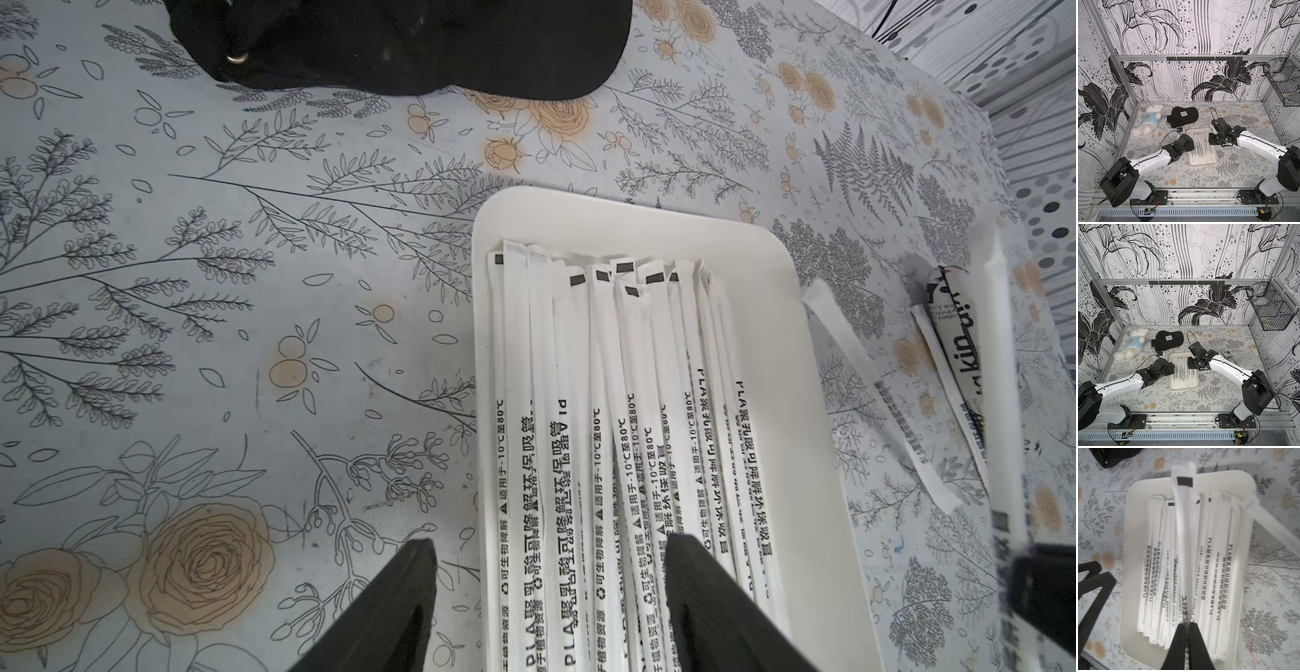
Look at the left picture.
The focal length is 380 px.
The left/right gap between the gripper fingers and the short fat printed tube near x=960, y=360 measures 337 mm to the right.
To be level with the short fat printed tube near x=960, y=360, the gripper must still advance 202 mm.
